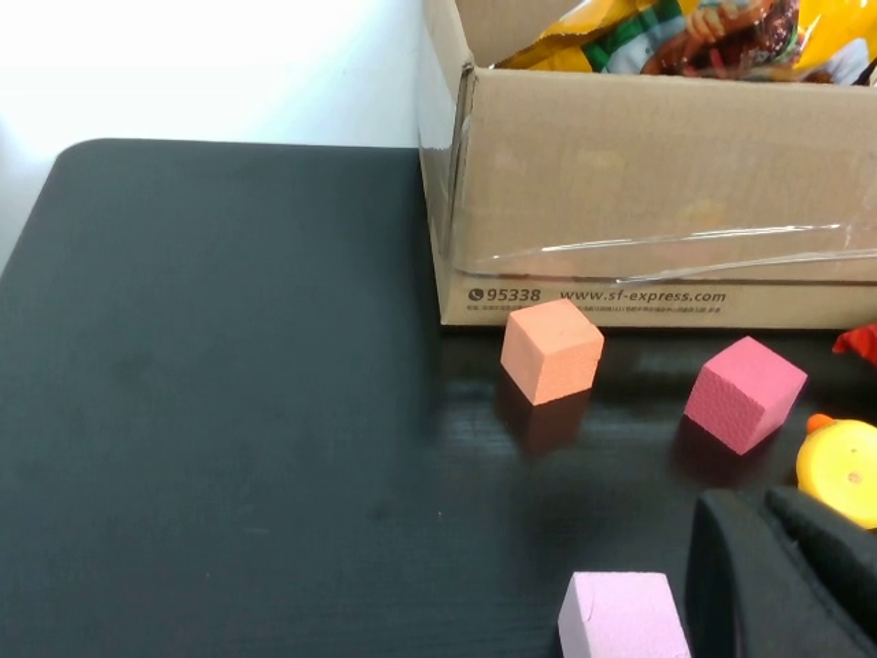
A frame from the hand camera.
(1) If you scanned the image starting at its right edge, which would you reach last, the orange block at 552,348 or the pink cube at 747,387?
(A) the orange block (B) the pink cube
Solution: (A) the orange block
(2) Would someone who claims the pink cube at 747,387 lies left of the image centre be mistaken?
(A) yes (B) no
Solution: (A) yes
